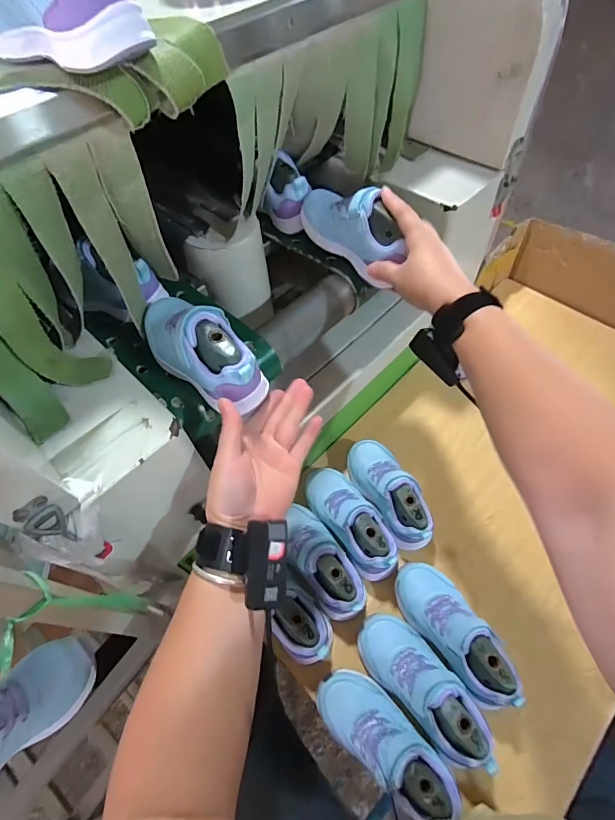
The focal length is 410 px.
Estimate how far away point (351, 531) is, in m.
0.539
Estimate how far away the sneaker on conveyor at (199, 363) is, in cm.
42.3
